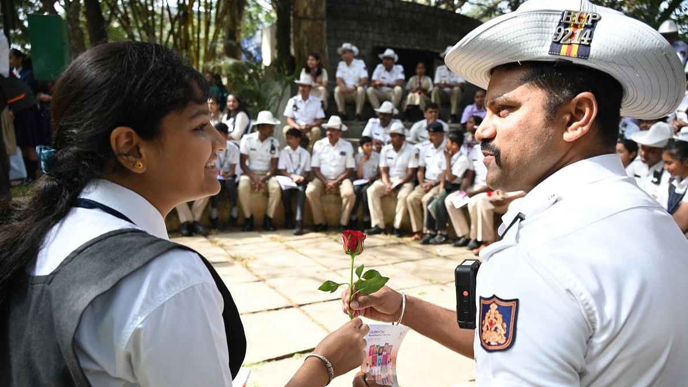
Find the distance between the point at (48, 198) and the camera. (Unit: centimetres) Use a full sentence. Along the camera's viewing axis, the point at (48, 198) is 90.3 cm out.
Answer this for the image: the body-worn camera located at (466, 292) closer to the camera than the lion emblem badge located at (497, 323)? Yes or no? no
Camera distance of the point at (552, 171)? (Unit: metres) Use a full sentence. The estimated depth of the point at (552, 171) from the camera is 0.950 m.
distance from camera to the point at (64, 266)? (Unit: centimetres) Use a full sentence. The point at (64, 266) has a depth from the camera of 84.4 cm.
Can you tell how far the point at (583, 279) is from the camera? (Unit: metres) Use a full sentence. The distance between the lens and the point at (583, 279) is 0.836 m.
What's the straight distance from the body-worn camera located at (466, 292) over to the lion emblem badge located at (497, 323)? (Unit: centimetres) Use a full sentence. From the body-worn camera located at (466, 292) to the lion emblem badge located at (497, 323) it is 20.5 cm.
